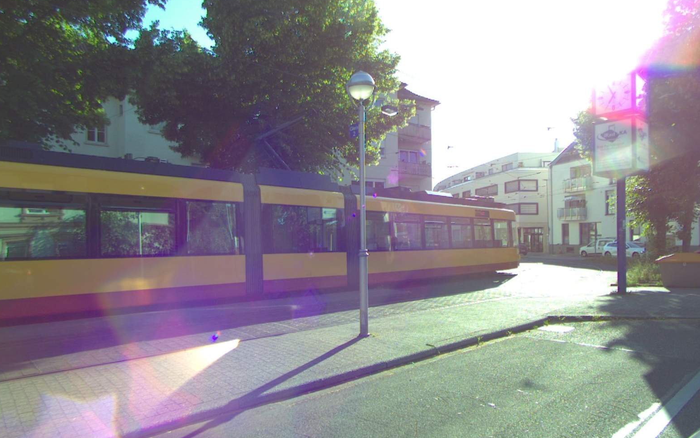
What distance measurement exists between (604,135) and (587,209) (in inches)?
1670

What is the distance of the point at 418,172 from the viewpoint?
122ft

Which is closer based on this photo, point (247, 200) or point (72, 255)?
point (72, 255)

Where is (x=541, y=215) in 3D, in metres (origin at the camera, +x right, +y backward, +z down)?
(25.16, -60.48, -0.44)

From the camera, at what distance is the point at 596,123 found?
39.4 ft

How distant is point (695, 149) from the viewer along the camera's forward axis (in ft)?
62.0

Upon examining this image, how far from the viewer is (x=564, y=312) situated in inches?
337

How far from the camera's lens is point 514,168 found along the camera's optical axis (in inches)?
2430

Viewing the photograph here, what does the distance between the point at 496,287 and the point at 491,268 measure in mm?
5012

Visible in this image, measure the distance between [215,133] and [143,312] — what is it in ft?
37.1

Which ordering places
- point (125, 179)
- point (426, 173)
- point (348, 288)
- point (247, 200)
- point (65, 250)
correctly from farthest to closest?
point (426, 173), point (348, 288), point (247, 200), point (125, 179), point (65, 250)

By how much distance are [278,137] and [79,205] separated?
27.7 ft

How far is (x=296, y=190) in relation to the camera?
40.0 ft

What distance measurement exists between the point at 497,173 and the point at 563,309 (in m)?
59.4

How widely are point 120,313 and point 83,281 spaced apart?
114 centimetres

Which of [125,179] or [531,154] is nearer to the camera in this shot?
[125,179]

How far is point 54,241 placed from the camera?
8.13 m

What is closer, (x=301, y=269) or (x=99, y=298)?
(x=99, y=298)

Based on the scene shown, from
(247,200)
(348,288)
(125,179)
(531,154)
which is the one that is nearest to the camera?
(125,179)

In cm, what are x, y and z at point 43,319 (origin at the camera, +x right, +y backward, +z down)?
(-634, -888, 199)

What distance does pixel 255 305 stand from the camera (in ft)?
32.1

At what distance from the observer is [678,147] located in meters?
19.5

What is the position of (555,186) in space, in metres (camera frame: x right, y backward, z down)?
(24.35, -54.56, -3.63)
